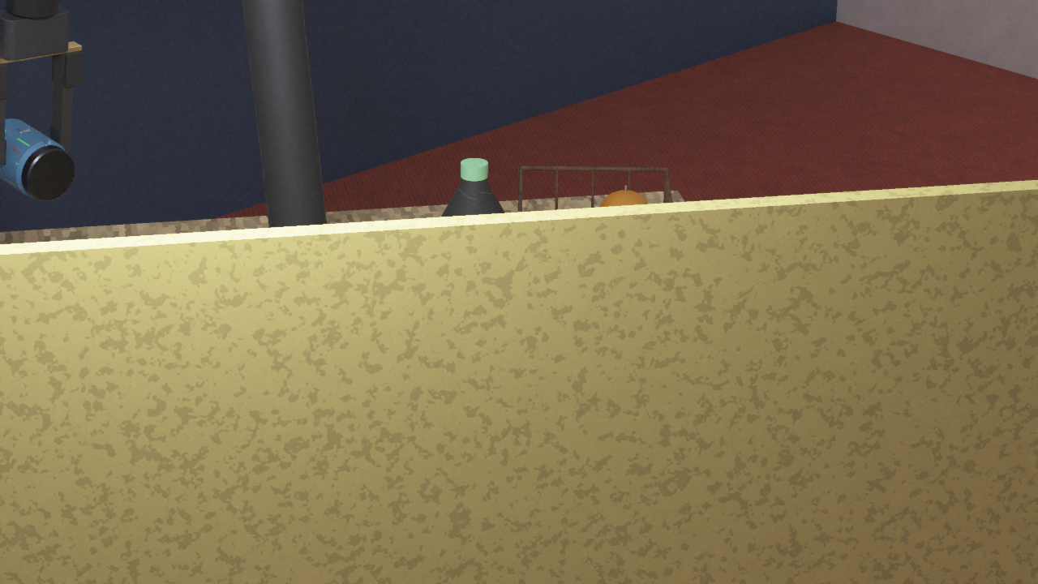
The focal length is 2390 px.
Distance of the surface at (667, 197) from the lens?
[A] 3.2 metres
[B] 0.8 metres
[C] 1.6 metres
A
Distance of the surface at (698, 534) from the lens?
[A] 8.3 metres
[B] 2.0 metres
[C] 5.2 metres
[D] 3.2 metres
B
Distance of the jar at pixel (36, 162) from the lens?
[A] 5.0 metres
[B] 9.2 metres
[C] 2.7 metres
C
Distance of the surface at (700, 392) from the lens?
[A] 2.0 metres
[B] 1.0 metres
A
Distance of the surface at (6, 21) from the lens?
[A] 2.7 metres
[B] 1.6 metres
A
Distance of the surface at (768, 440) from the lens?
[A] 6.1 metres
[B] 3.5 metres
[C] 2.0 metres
C
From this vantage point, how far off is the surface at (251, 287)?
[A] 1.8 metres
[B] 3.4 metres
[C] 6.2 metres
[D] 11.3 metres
A
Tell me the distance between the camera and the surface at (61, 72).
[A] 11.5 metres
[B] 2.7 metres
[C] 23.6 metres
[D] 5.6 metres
B
